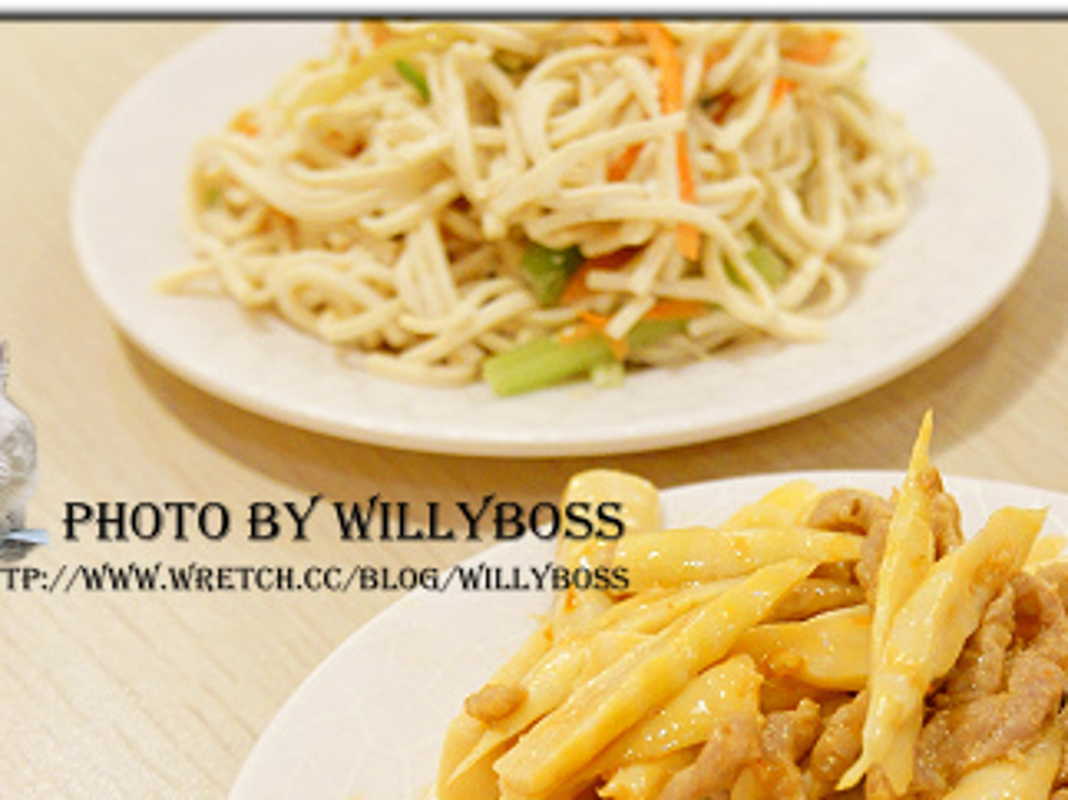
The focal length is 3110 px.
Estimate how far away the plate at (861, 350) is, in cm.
71.6
